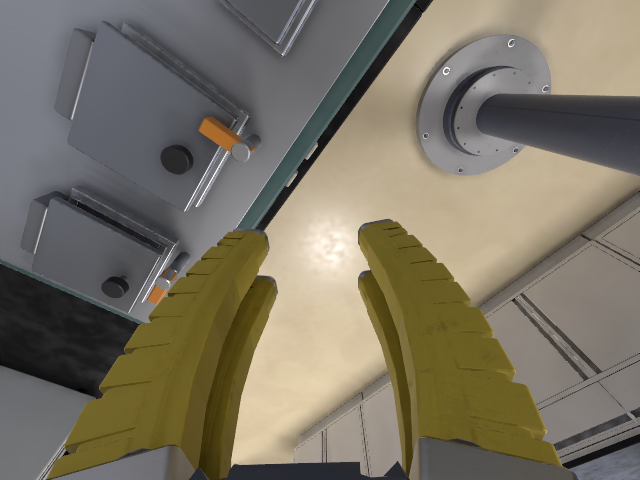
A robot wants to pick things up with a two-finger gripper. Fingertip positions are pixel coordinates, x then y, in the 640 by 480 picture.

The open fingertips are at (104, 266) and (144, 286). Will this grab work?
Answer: Yes

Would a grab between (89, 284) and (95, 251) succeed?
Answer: No

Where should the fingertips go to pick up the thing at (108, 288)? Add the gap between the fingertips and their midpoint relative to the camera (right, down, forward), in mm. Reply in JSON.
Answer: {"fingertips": [[104, 268], [139, 291]], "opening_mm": 47, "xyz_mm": [-247, 50, 335]}

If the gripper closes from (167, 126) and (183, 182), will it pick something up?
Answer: Yes

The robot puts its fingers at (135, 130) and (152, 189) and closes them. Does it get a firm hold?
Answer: No

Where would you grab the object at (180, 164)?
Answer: [[167, 132], [198, 178]]

